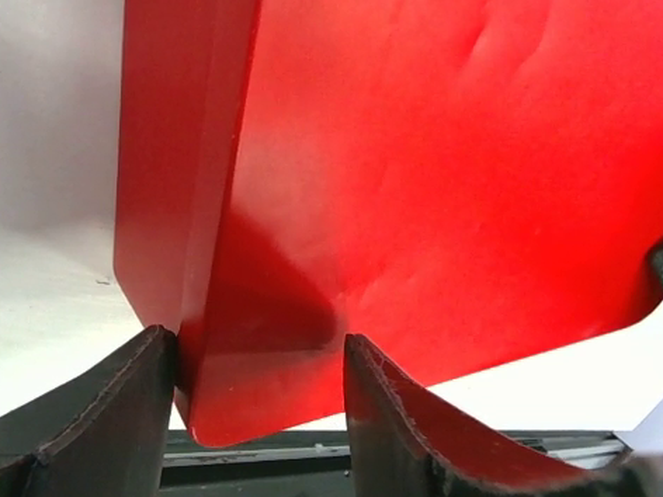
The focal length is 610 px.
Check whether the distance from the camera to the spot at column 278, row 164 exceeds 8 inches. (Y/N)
N
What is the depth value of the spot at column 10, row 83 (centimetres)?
13.7
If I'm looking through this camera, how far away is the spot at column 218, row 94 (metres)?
0.106
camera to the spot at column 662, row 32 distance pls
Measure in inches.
5.9
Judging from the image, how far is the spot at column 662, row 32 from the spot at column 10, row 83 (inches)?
6.0
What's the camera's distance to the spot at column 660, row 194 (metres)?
0.197
